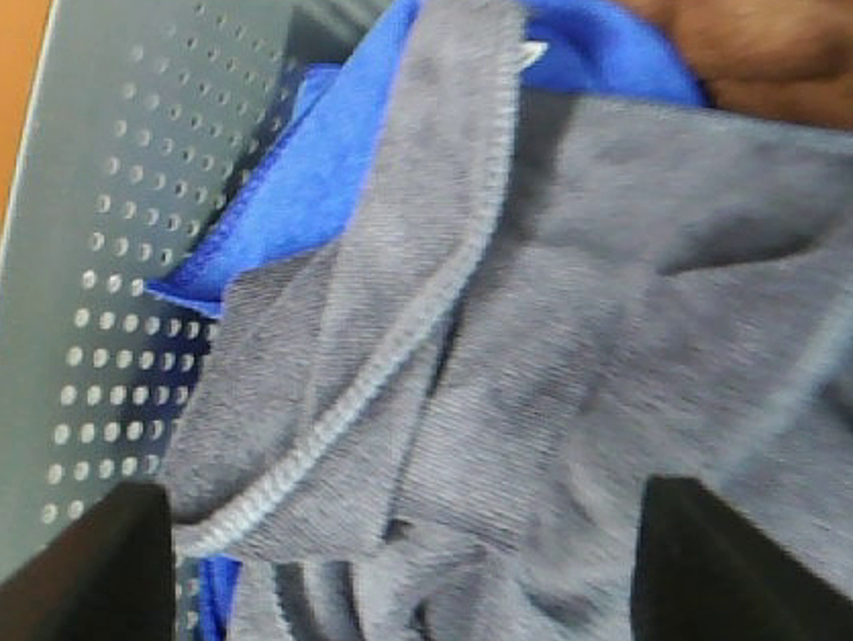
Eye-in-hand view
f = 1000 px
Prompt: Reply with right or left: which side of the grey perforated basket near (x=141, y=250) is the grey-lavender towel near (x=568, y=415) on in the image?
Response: Right.

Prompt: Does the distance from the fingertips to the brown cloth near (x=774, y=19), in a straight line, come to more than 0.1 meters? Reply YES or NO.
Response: YES.

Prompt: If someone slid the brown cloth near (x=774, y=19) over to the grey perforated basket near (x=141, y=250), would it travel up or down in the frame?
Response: Down.

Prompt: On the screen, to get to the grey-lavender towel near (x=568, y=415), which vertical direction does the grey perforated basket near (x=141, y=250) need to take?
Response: Down.

